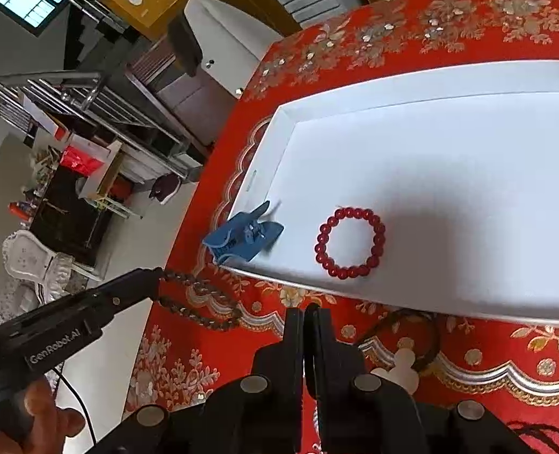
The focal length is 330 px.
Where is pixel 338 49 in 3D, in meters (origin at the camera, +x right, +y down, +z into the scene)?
(0.083, -0.265, 0.436)

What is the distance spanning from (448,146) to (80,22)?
4557mm

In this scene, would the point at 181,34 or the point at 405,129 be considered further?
the point at 181,34

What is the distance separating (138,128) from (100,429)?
7.134 feet

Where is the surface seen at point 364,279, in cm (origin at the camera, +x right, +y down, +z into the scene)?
(6.5, 4.1, 24.8)

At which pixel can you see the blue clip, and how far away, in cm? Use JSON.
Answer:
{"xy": [242, 237], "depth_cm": 30.7}

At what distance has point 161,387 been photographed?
0.354 metres

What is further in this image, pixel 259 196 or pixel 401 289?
pixel 259 196

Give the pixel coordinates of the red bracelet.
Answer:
(350, 241)

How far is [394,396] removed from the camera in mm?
70

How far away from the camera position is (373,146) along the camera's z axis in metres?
0.303

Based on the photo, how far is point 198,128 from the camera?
1.068 m

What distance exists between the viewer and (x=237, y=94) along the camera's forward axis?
0.921 meters

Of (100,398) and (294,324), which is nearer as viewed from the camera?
(294,324)

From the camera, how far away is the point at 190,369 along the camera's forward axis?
1.102 feet

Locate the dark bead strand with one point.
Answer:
[194, 304]

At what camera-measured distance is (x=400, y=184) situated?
0.868 ft

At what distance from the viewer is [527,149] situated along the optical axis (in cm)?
19.9

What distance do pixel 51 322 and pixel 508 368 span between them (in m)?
0.262

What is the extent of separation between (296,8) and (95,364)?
2.641m
